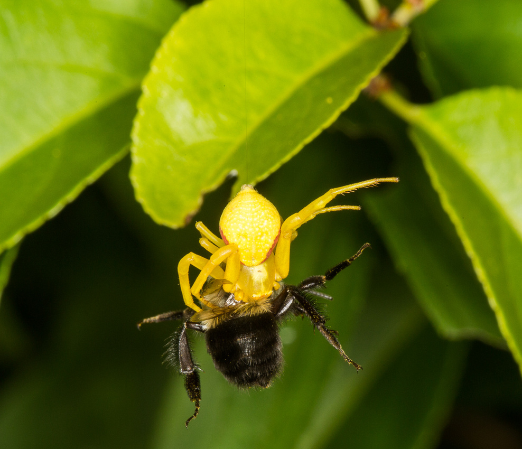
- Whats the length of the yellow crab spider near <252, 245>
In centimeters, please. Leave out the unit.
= 1.9
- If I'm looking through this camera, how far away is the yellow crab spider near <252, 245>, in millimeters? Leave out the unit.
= 65
